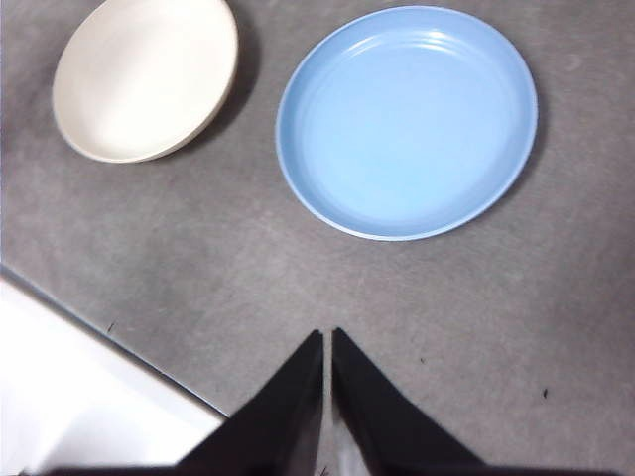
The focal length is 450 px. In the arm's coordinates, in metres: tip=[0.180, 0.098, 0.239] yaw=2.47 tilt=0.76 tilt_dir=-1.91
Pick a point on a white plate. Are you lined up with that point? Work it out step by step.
White plate: pixel (144, 75)
Where the gripper would land if it went straight down: (414, 374)
Offset right in the picture ≈ -0.248 m
Offset up in the picture ≈ 0.287 m
Picture right, in the arm's axes = (cos(yaw), sin(yaw)) = (cos(2.47), sin(2.47)) = (-0.783, 0.622)
Picture up, in the arm's axes = (-sin(yaw), cos(yaw)) = (-0.622, -0.783)
Move = offset right × picture right + offset up × picture up = -0.248 × (-0.783, 0.622) + 0.287 × (-0.622, -0.783) = (0.016, -0.379) m
Goal = tip + move = (0.180, 0.098) + (0.016, -0.379) = (0.196, -0.281) m
Length of the move = √(0.016² + (-0.379)²) = 0.379 m
Lined up (within 0.02 m)? 0.379 ≥ 0.02, so no
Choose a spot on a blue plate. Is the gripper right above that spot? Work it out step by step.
Blue plate: pixel (407, 121)
Where the gripper would land if it went straight down: (414, 374)
Offset right in the picture ≈ 0.007 m
Offset up in the picture ≈ 0.201 m
Picture right, in the arm's axes = (cos(yaw), sin(yaw)) = (cos(2.47), sin(2.47)) = (-0.783, 0.622)
Picture up, in the arm's axes = (-sin(yaw), cos(yaw)) = (-0.622, -0.783)
Move = offset right × picture right + offset up × picture up = 0.007 × (-0.783, 0.622) + 0.201 × (-0.622, -0.783) = (-0.131, -0.153) m
Goal = tip + move = (0.180, 0.098) + (-0.131, -0.153) = (0.049, -0.055) m
Length of the move = √((-0.131)² + (-0.153)²) = 0.201 m
Lined up (within 0.02 m)? 0.201 ≥ 0.02, so no
